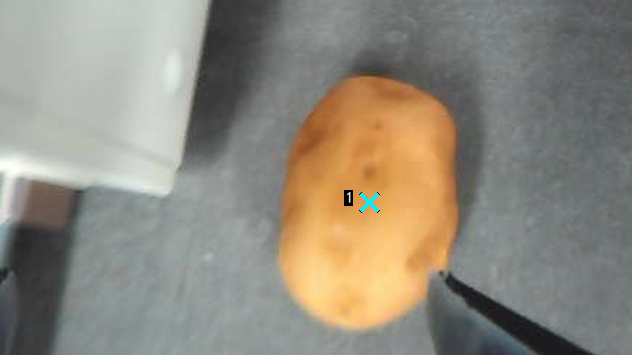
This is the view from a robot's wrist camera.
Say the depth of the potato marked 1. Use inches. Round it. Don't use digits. Nine inches.
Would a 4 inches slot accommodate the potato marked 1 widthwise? Yes.
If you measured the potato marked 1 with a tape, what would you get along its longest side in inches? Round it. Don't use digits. Four inches.
